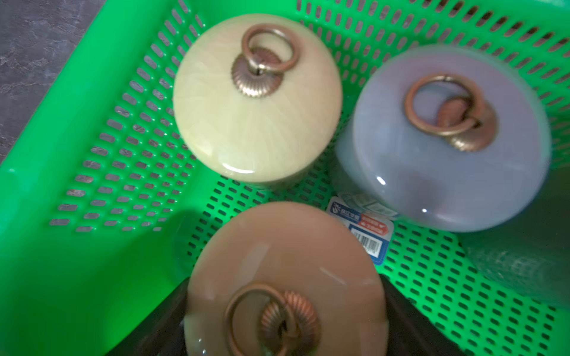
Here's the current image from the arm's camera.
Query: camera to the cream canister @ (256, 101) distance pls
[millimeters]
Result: That's 82 millimeters.
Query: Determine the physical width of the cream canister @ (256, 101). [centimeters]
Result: About 7.6 centimeters across.
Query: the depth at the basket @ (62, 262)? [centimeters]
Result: 10.0 centimeters.
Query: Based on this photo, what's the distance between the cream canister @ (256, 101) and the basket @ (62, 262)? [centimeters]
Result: Estimated: 12.3 centimeters.
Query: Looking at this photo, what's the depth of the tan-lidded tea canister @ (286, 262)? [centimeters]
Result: I'd estimate 6.7 centimeters.
